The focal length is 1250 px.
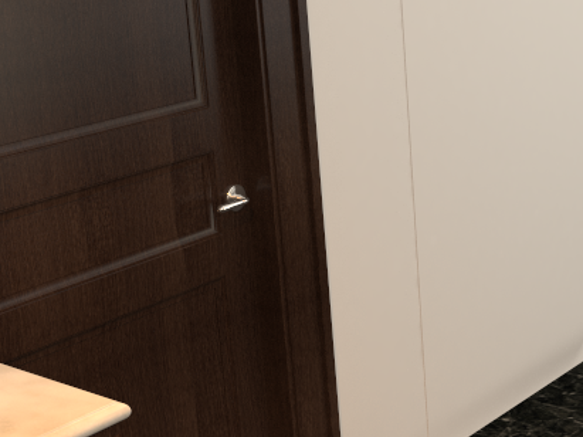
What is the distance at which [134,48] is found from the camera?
2.73 meters

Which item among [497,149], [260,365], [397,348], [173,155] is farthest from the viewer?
[497,149]

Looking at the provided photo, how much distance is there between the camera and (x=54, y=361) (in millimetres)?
2678

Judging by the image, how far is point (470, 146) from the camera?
356 cm

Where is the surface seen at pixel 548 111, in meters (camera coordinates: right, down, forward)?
(0.80, -0.33, 3.85)

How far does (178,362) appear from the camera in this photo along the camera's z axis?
2.94m

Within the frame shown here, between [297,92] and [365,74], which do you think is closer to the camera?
[297,92]

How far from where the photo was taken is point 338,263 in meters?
3.19

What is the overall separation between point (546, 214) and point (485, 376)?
555mm

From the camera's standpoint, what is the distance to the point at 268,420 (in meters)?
3.18

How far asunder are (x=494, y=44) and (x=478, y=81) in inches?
5.0

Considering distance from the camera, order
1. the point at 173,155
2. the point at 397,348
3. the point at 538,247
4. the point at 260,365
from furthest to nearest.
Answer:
the point at 538,247 > the point at 397,348 > the point at 260,365 > the point at 173,155

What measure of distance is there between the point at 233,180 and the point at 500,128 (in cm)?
103

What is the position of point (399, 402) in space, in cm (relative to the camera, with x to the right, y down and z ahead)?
(30, 50, 345)

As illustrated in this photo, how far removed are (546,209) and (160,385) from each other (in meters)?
1.54

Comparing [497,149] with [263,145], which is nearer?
[263,145]

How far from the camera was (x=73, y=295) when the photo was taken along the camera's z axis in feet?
8.77

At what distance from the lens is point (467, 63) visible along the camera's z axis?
3.50m

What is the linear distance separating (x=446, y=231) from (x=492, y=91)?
0.44m

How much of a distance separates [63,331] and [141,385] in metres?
0.28

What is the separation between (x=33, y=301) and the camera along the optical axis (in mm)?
2600

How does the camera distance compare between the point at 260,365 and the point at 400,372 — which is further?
the point at 400,372

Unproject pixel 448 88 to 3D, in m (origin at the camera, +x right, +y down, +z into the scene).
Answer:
(0.44, -0.36, 3.45)
